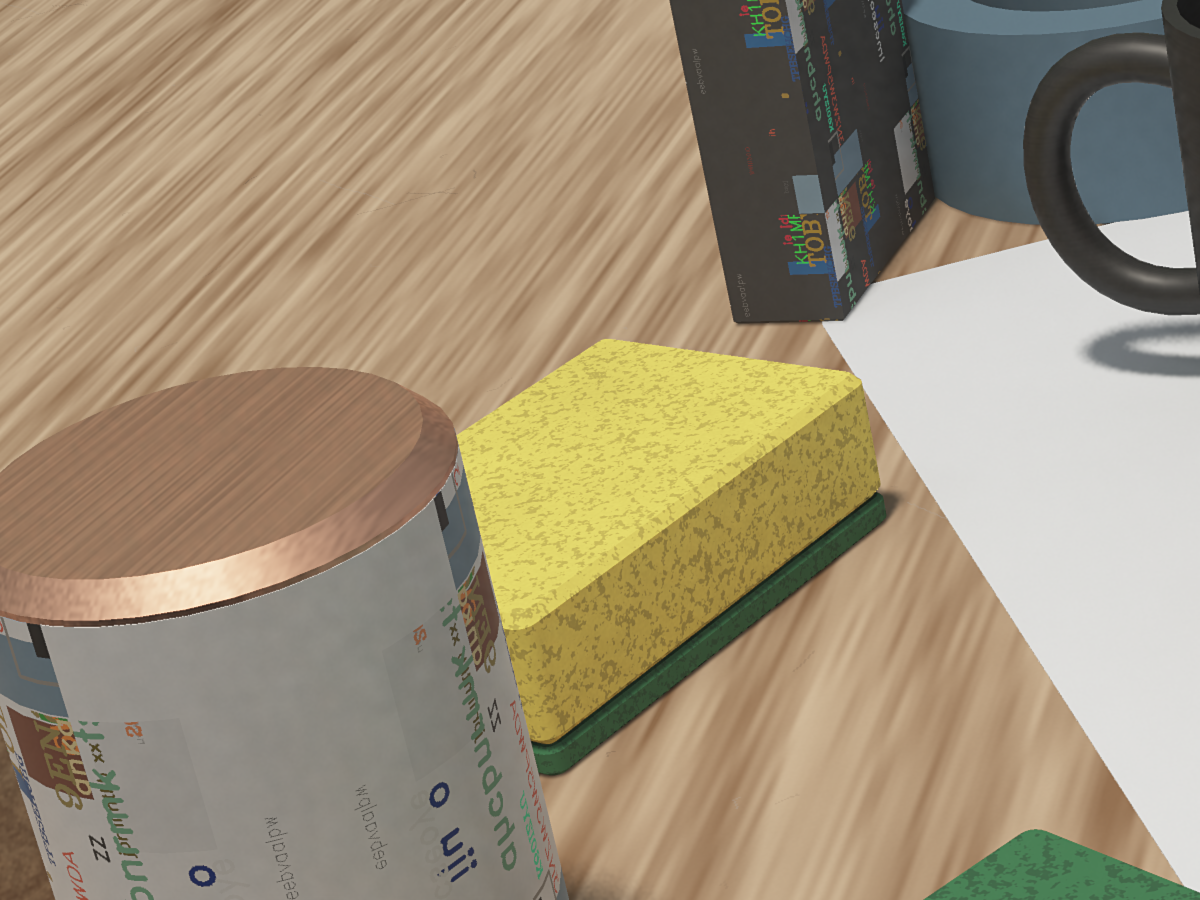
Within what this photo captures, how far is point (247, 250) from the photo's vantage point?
87.1cm

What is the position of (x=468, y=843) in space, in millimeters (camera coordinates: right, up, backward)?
(-19, -56, -458)

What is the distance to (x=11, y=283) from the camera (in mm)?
885

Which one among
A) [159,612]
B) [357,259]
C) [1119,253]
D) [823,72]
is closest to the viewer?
[159,612]

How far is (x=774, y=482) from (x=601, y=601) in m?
0.05

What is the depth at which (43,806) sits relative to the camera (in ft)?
1.50

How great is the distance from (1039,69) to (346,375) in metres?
0.32

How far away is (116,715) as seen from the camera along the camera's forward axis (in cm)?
43.6

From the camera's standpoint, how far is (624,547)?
588mm

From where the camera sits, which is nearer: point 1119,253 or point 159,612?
point 159,612

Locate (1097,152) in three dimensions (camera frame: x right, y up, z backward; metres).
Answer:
(0.116, 0.070, -0.758)

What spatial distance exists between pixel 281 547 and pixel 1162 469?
26.2 cm

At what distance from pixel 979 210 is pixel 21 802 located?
0.33 meters

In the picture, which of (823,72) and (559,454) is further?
(823,72)

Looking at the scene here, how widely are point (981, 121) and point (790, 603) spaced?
0.620 feet

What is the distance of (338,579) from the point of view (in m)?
0.43

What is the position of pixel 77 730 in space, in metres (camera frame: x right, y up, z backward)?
(-0.071, -0.038, -0.441)

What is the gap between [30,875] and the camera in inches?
21.69

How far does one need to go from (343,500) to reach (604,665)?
155 mm

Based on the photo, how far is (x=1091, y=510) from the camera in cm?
63.3

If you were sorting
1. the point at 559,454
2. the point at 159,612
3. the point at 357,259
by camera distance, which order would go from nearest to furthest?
the point at 159,612 < the point at 559,454 < the point at 357,259

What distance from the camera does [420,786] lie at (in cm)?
44.9
